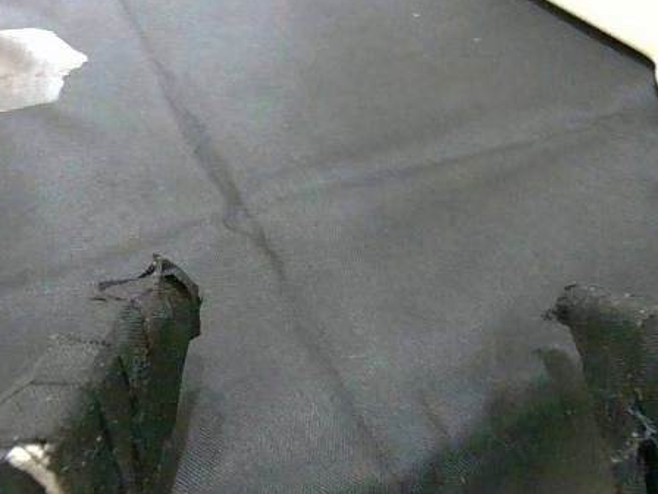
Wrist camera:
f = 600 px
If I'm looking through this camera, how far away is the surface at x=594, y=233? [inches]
about 6.2 in

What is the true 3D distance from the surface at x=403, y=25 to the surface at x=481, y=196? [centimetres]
about 11.0 cm

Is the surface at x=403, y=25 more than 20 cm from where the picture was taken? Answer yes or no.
yes

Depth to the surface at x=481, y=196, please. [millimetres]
about 167 mm

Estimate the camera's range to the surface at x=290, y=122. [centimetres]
about 19.0 cm

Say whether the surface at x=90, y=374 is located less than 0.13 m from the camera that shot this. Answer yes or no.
yes

